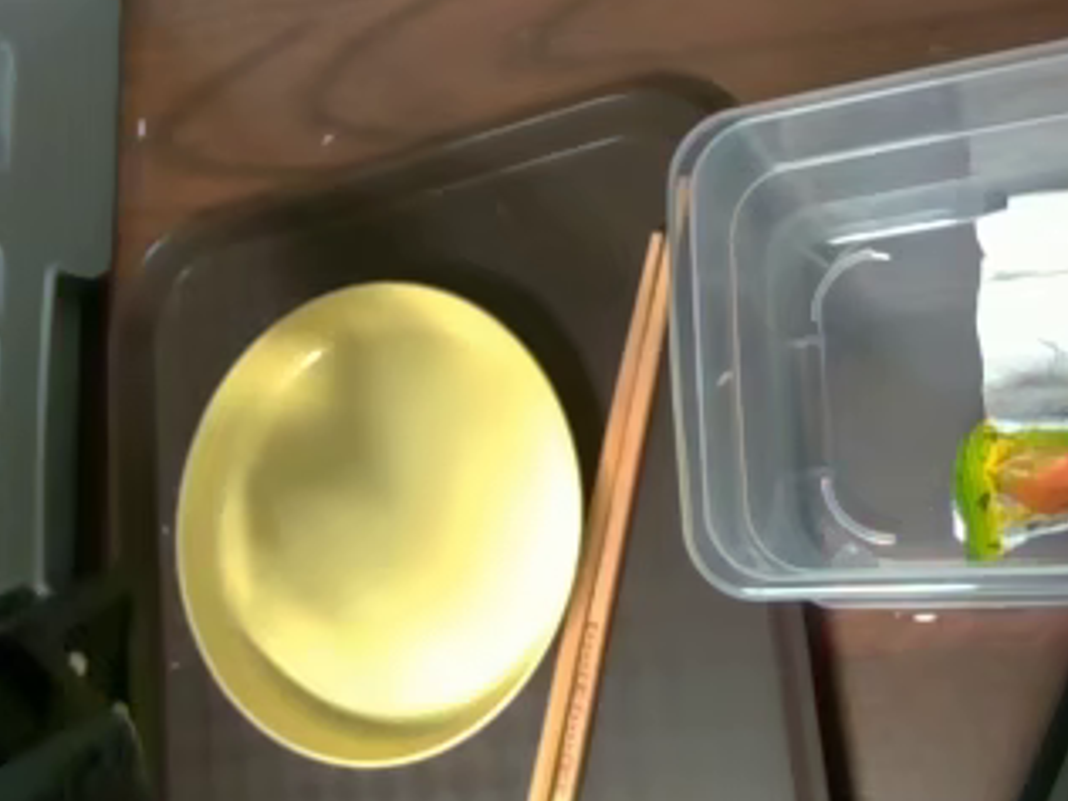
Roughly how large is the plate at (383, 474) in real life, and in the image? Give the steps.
Real span ≈ 19.0 cm
Edge pixels: (378, 285), (378, 765)
Span in pixels = 765 − 285 = 480 px
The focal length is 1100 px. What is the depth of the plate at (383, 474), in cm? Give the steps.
Depth = focal length × real span ÷ span in pixels = 1100 × 19.0 ÷ 480 = 43.5 cm
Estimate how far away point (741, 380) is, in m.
0.316
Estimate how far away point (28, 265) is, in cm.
48.8
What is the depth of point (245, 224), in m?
0.495
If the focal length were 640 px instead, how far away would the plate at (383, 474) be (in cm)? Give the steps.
Depth = focal length × real span ÷ span in pixels = 640 × 19.0 ÷ 480 = 25.3 cm
